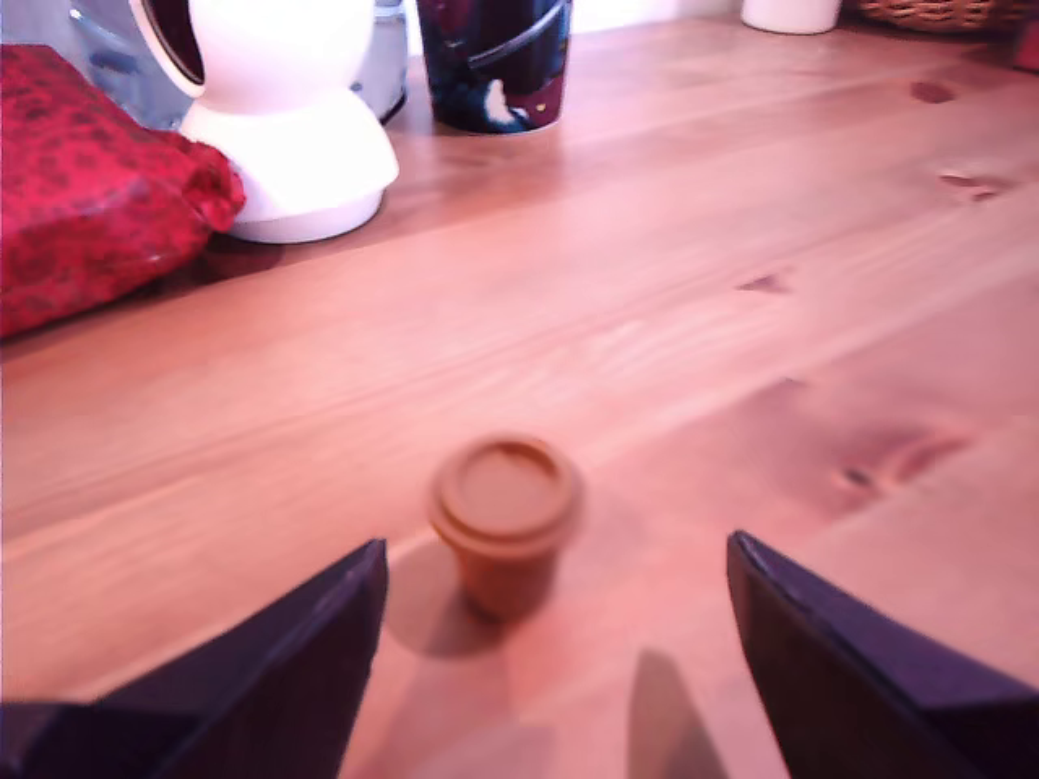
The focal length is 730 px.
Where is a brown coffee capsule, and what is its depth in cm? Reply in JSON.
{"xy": [507, 494], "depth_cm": 13.9}
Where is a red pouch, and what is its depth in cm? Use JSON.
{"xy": [114, 202], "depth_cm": 21.9}
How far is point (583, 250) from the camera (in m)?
0.28
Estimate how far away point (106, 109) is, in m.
0.25
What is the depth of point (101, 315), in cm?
23.9
